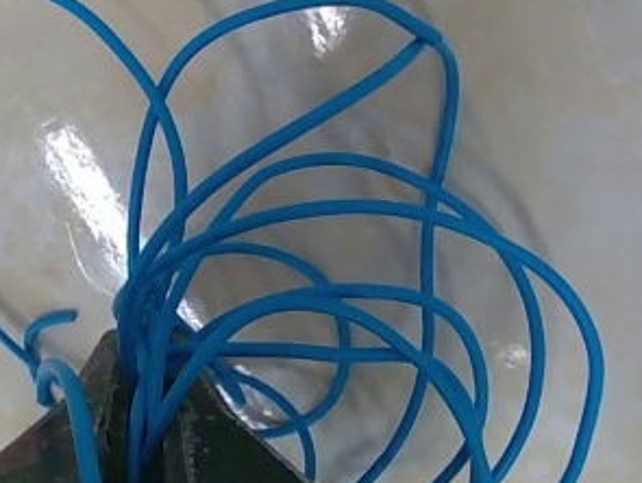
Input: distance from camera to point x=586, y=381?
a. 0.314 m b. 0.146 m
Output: b
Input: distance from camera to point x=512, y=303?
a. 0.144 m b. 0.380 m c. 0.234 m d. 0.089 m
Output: a
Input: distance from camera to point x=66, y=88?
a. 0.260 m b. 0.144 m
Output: b
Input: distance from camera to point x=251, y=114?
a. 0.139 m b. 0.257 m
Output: a
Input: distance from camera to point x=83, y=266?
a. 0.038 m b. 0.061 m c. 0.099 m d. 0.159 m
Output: d
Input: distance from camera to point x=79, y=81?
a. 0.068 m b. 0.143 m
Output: b
